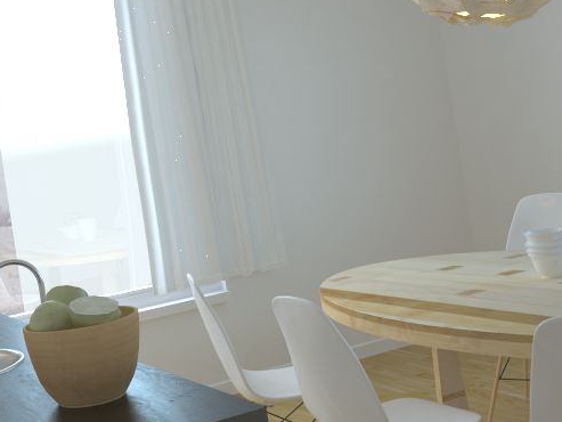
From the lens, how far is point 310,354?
9.35 feet

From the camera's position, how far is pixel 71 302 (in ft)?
5.67

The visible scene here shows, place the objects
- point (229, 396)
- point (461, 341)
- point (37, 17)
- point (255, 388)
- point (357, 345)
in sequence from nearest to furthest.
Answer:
point (229, 396), point (461, 341), point (255, 388), point (37, 17), point (357, 345)

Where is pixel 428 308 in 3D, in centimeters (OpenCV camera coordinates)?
(46, 31, 331)

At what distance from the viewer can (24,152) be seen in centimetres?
494

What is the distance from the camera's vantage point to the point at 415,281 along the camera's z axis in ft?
12.6

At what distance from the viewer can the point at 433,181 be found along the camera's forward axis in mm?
6134

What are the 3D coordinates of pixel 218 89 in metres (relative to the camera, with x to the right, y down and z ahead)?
(-0.33, -0.64, 5.32)

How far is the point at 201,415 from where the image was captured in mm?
1590

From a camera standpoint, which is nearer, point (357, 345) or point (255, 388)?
point (255, 388)

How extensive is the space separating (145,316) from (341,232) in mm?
1293

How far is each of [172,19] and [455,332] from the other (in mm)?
2759

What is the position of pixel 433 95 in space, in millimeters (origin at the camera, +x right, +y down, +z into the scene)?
(914, -699, 6143)

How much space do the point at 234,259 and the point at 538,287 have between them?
222 cm

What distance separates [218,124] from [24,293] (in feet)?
4.35

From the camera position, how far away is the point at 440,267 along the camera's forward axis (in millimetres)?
4076

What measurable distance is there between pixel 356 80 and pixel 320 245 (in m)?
0.98

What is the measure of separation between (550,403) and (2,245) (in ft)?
10.7

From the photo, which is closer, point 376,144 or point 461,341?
point 461,341

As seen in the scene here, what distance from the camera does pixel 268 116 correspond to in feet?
18.2

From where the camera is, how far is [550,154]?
5.63 meters

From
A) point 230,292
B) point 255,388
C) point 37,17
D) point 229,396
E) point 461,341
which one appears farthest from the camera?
point 230,292
